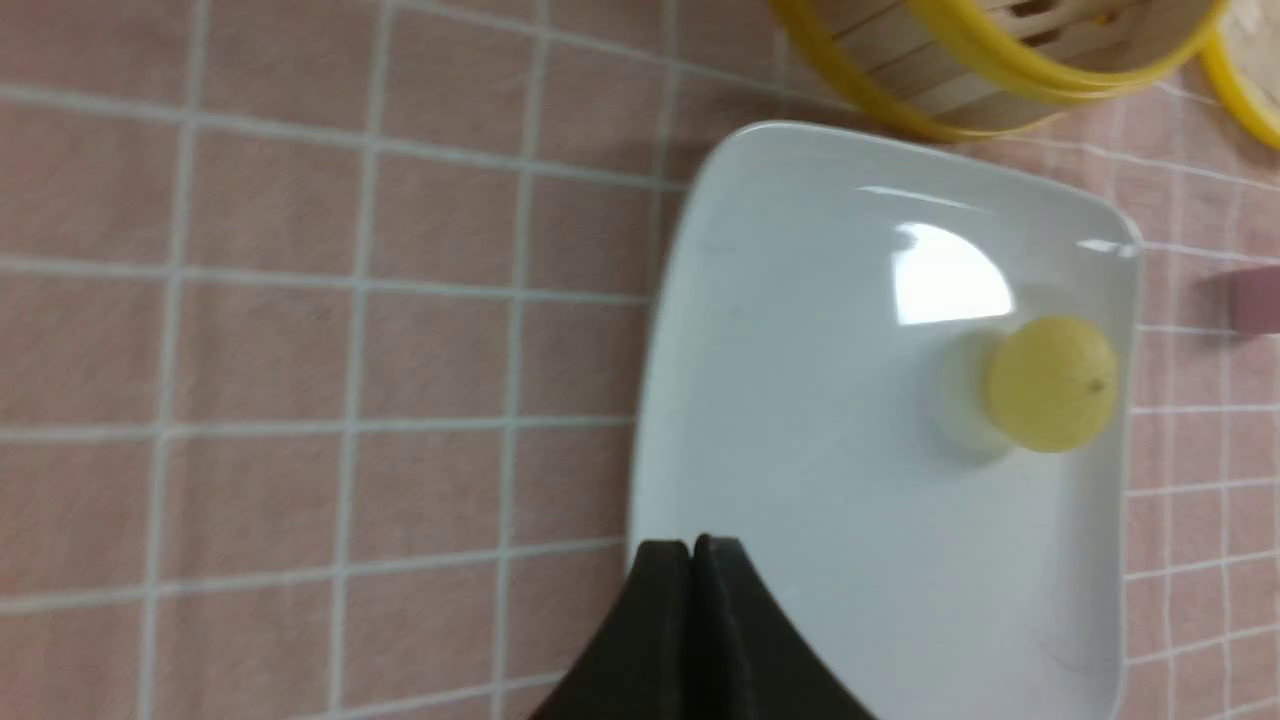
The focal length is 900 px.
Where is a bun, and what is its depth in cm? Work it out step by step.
Location: (1049, 382)
Edge pixels: (1040, 451), (1059, 316)
Apparent span = √((1059 - 1040)² + (451 - 316)²) = 136 px
Real span ≈ 5.3 cm
Depth = focal length · real span / apparent span = 900 · 5.3 / 136 = 35.1 cm
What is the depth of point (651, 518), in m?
0.289
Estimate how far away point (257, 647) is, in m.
0.246
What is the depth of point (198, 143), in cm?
24.2
